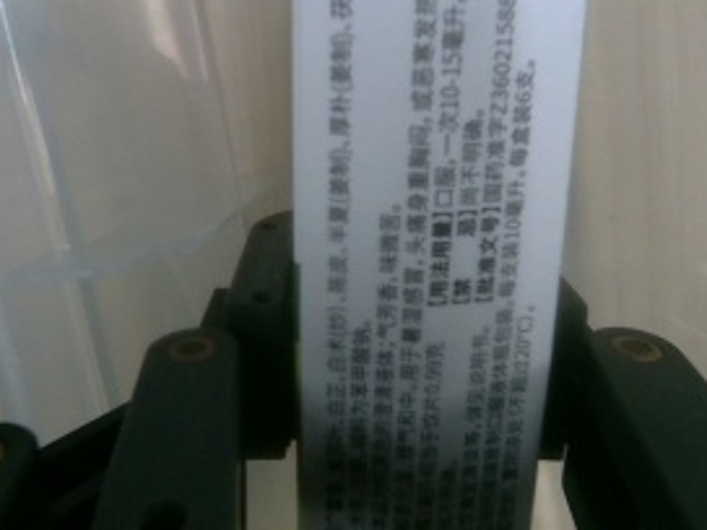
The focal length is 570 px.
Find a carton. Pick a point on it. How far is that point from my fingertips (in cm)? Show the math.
Where the fingertips would meet: pixel (371, 251), depth: about 11.2 cm
Carton: pixel (435, 167), depth: about 6.1 cm
Ahead = object depth - fingertip depth = 6.1 - 11.2 = -5.1 cm
Right of the fingertips: about 0.3 cm
Down from the fingertips: about -1.2 cm
Straight-line distance = sqrt(ahead^2 + right^2 + down^2) = sqrt((-5.1)^2 + 0.3^2 + (-1.2)^2) = 5.2 cm
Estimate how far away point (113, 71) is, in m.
0.154
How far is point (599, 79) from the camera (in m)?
0.152
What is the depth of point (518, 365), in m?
0.067
